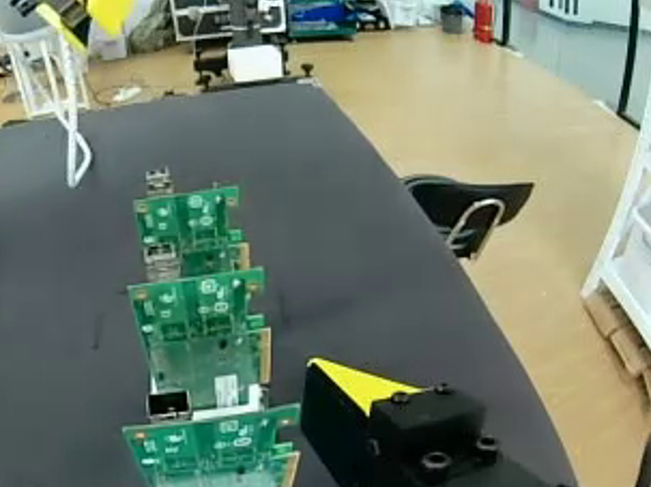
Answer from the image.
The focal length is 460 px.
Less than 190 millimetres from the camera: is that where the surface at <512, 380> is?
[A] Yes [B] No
B
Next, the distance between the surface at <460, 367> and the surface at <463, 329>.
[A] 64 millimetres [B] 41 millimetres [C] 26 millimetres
B
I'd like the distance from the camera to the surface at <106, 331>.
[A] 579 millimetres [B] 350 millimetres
B
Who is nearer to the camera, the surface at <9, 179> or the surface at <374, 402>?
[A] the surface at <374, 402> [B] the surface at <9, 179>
A
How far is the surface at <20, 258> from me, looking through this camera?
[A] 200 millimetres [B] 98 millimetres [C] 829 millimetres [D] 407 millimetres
D
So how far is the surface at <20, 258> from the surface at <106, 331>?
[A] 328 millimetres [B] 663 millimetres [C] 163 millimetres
C
